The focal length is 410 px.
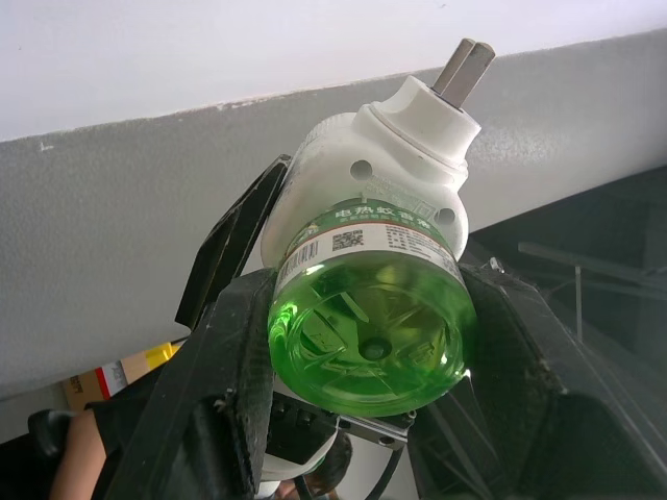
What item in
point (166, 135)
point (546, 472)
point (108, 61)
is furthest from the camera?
point (166, 135)

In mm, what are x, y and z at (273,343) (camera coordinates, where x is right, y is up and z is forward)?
(-11, -18, 81)

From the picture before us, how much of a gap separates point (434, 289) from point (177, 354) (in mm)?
45

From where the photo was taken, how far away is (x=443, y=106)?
0.316 feet

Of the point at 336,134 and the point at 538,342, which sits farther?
the point at 336,134

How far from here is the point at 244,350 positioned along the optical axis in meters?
0.067

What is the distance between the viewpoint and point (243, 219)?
0.122m

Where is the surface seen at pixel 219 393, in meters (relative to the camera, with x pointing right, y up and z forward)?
(-0.016, -0.021, 0.060)

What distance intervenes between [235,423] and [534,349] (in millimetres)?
47

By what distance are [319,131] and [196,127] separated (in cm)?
56.5

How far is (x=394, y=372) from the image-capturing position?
3.42 inches

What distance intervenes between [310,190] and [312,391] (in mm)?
47

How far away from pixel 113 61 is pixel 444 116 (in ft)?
1.262

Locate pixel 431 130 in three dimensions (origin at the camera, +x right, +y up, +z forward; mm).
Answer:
(24, 28, 98)

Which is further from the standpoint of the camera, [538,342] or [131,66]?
[131,66]

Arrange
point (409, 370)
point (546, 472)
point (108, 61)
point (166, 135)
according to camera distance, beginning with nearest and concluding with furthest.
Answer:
point (546, 472)
point (409, 370)
point (108, 61)
point (166, 135)

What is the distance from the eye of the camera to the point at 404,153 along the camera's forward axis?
0.324 ft

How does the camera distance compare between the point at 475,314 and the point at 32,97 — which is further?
the point at 32,97

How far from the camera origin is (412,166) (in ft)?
0.326

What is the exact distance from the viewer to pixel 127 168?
609 millimetres

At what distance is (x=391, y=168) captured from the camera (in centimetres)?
9.9

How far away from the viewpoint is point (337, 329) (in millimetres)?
82
